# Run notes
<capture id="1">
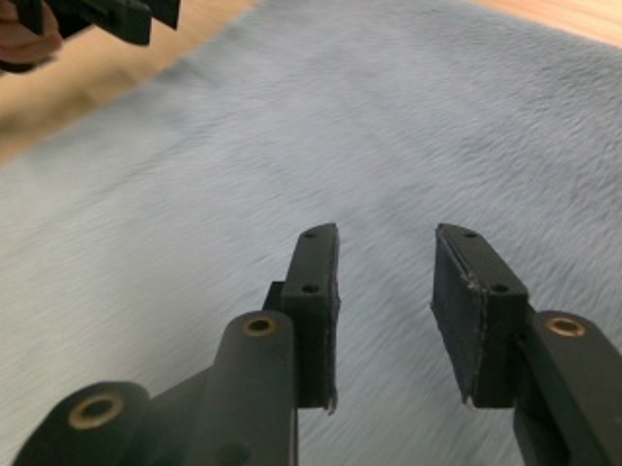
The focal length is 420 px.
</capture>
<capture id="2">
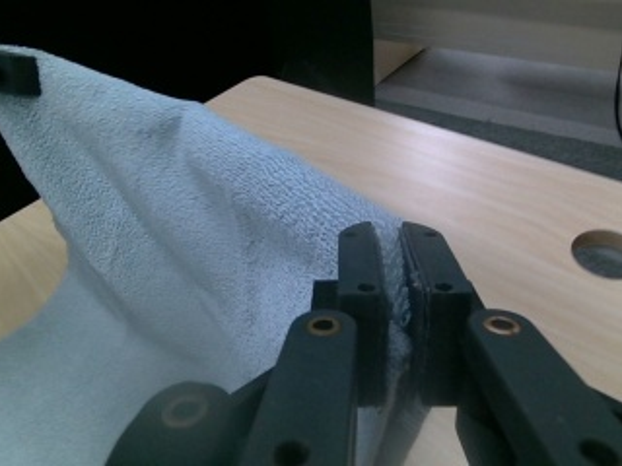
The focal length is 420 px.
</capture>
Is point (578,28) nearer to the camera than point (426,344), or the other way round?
point (426,344)

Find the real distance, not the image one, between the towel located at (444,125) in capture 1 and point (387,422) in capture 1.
150 millimeters

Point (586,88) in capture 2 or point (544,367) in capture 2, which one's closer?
point (544,367) in capture 2

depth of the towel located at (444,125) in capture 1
218 millimeters

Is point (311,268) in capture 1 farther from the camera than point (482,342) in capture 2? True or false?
true

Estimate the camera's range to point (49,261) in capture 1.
255 millimeters

